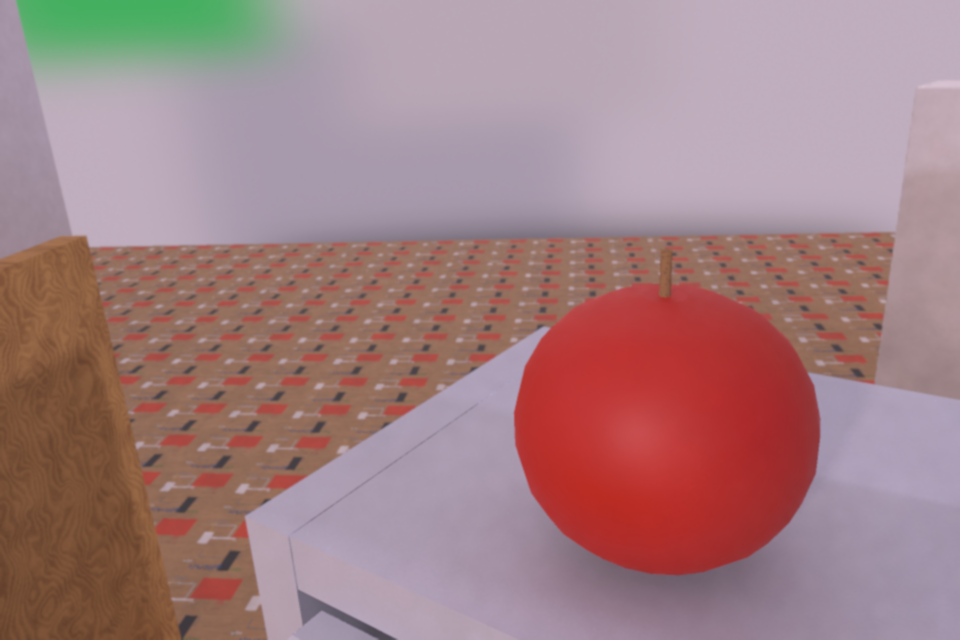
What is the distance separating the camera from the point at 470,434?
240mm

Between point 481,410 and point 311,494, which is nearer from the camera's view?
point 311,494

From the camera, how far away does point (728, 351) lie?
14.8 cm

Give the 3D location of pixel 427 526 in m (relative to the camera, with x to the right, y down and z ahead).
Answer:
(-0.014, 0.053, 0.195)

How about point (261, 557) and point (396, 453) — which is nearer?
point (261, 557)

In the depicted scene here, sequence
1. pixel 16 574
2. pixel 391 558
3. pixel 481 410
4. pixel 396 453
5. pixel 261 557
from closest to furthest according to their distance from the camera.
pixel 391 558
pixel 261 557
pixel 396 453
pixel 481 410
pixel 16 574

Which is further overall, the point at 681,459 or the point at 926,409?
the point at 926,409

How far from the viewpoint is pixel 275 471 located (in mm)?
2253

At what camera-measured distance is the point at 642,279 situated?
383.0 centimetres

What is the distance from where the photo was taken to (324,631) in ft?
0.615

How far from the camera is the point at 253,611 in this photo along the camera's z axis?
5.551 ft

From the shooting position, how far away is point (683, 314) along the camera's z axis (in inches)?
6.14

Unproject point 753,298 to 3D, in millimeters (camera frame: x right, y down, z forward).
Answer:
(1254, -99, 3477)

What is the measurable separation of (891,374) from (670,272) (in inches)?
57.98

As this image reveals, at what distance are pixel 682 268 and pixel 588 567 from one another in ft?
12.953

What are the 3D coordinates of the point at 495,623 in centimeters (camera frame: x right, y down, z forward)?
(0.3, 6.5, 16.1)

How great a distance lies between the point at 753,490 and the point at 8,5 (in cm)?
494.4

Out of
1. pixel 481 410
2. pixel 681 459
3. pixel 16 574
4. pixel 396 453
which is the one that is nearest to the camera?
pixel 681 459

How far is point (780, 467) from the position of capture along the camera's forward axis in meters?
0.146

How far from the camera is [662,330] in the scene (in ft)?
0.498

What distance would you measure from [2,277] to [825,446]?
45.7cm

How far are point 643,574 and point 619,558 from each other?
1.9 centimetres

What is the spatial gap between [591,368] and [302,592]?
0.346ft
